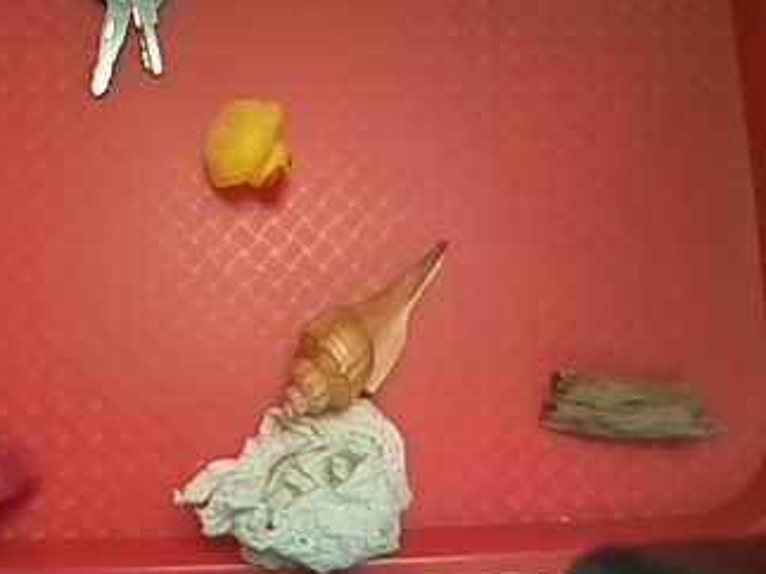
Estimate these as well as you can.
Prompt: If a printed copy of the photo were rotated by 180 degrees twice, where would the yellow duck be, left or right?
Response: Left.

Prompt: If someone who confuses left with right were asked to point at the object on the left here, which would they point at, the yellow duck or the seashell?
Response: The seashell.

